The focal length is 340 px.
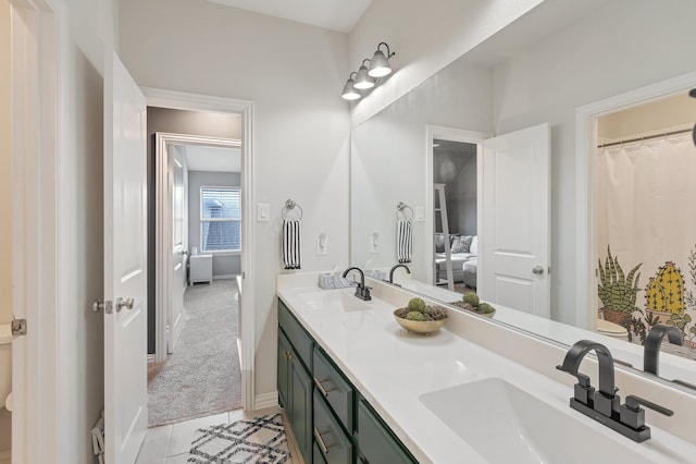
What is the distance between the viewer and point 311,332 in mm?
1497

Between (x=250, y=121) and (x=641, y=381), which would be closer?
(x=641, y=381)

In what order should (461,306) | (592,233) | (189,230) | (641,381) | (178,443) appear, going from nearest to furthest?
(641,381)
(592,233)
(461,306)
(178,443)
(189,230)

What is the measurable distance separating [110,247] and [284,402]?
1.37 metres

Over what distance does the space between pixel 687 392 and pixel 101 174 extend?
2.37m

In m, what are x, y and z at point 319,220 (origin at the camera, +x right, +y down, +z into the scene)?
(-0.21, -0.08, 2.48)

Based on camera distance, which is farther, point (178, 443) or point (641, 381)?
point (178, 443)

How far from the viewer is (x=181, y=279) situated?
14.0 feet

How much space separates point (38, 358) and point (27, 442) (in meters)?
0.31

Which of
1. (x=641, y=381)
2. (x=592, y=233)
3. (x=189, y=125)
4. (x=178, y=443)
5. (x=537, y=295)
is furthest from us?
(x=189, y=125)

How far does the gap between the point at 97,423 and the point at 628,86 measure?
2.48m

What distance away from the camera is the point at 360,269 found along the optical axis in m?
2.31

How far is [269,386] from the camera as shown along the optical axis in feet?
7.84

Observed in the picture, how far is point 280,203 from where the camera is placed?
7.78 ft

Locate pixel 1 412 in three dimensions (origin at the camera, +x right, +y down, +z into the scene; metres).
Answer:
(-1.72, 0.89, 1.67)

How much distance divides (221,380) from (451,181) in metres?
2.43

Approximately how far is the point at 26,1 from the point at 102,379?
1.70 meters

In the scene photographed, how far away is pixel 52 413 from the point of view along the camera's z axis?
125cm

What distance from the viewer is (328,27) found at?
2.46 meters

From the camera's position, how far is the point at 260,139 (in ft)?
7.59

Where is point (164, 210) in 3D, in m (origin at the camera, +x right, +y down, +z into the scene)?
(-1.72, -0.20, 3.15)

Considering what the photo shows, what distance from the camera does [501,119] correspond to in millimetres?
1260
